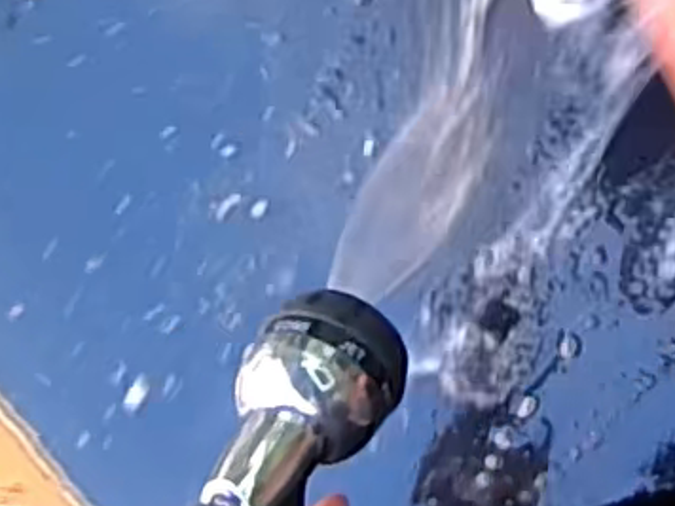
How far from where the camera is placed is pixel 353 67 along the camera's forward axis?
54.5cm

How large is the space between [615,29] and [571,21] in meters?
0.02

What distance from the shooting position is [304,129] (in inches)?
21.90

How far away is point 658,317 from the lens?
48.8 cm

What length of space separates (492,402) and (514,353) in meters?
0.03

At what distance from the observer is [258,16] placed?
562mm

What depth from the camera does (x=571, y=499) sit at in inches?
20.19

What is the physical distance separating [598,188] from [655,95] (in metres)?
0.05

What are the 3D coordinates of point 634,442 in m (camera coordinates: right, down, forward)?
(0.135, 0.086, 0.499)

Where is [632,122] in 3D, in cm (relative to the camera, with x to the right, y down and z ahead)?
(13.1, -5.8, 48.9)

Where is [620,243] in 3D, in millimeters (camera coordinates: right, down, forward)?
(127, -4, 492)

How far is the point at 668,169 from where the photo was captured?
48.2 centimetres

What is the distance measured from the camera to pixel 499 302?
51.6cm

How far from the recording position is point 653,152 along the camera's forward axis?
484 millimetres

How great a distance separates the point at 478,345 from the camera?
520 millimetres
